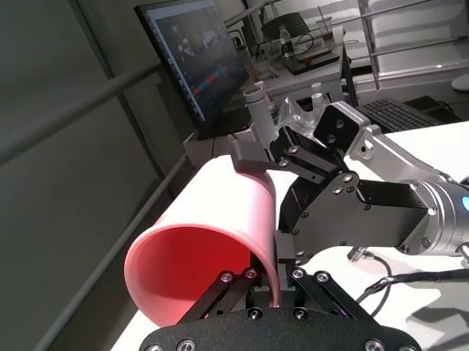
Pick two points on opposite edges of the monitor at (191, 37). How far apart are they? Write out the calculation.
Actual size ≈ 36.8 cm
Endpoints: (172, 1), (225, 103)
Size in the image = √((225 − 172)² + (103 − 1)²) = 115 px
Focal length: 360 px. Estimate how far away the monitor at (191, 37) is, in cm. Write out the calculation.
Depth = focal length × actual size ÷ size in the image = 360 × 36.8 ÷ 115 = 115.2 cm
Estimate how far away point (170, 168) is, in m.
1.551
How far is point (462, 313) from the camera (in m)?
0.331
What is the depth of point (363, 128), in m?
0.318
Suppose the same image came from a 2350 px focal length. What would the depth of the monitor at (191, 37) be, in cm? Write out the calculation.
Depth = focal length × actual size ÷ size in the image = 2350 × 36.8 ÷ 115 = 752.0 cm
